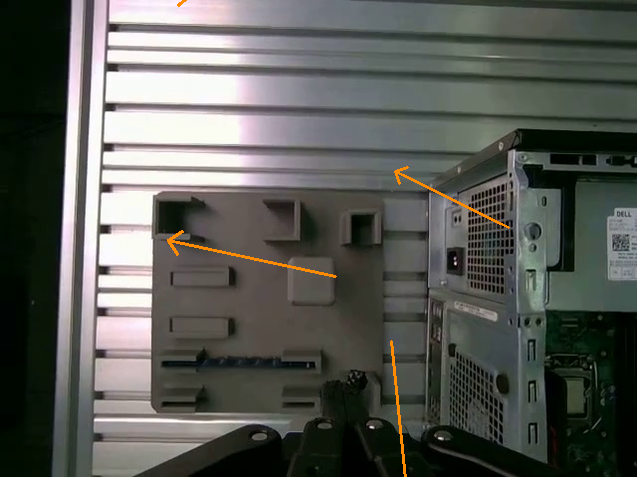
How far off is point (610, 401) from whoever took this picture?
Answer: roughly 14.4 in
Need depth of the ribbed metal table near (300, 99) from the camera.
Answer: roughly 15.1 in
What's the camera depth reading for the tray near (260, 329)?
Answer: roughly 14.6 in
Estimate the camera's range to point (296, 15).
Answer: roughly 15.3 in
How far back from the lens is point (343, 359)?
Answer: roughly 14.6 in
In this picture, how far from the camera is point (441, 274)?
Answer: roughly 14.5 in
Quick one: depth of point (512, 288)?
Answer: roughly 8.6 in
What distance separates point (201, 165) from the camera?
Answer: roughly 15.0 in
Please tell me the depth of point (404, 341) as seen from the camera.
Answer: roughly 15.0 in
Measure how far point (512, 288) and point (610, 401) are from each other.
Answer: roughly 10.0 in
